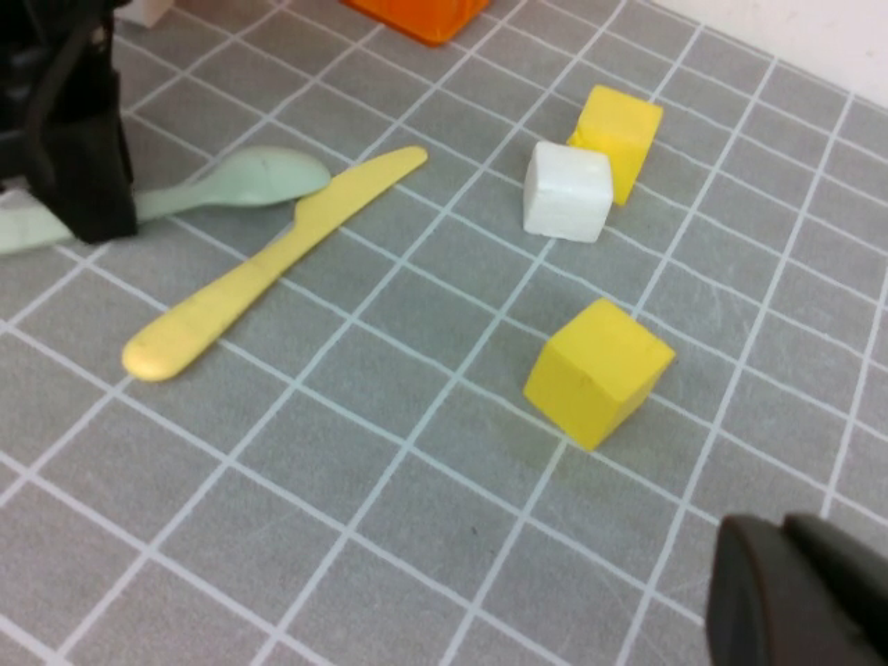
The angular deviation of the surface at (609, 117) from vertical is 85 deg.
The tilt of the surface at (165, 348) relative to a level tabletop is 10 deg.
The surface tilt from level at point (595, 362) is 2 deg.
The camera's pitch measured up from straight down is 39 deg.
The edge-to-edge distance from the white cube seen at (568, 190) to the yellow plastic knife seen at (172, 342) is 5 centimeters.
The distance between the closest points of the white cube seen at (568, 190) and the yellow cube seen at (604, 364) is 7 centimeters.
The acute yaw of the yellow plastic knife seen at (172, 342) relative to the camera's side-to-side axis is 58 deg.
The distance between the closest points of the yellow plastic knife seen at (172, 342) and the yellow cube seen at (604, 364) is 10 centimeters.
